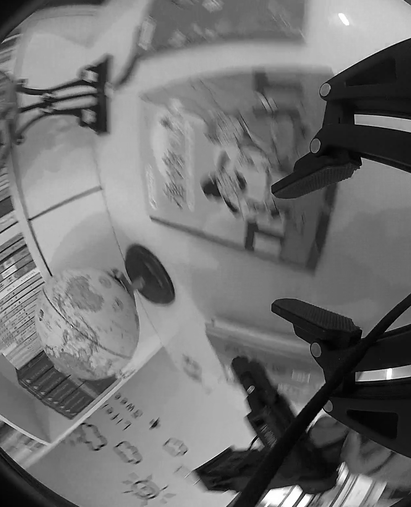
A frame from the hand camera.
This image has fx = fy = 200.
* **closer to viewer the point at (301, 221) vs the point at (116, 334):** the point at (301, 221)
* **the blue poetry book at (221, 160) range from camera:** 0.17 metres
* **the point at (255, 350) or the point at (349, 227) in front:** the point at (349, 227)
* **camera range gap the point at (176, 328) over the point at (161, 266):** 0.11 metres
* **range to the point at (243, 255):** 0.23 metres
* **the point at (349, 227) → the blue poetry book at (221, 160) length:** 0.13 metres
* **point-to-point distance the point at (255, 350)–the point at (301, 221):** 0.18 metres
